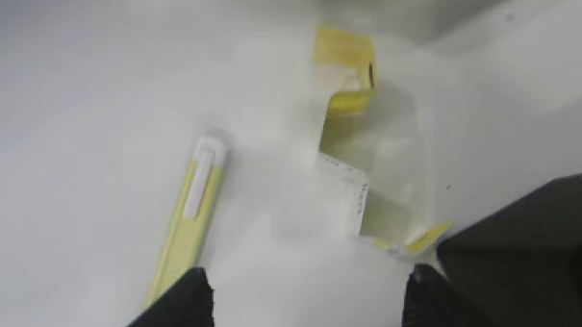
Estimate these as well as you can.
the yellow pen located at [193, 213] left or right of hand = Left.
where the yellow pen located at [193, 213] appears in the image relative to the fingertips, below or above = Above.
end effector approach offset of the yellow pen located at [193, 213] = 9 centimetres.
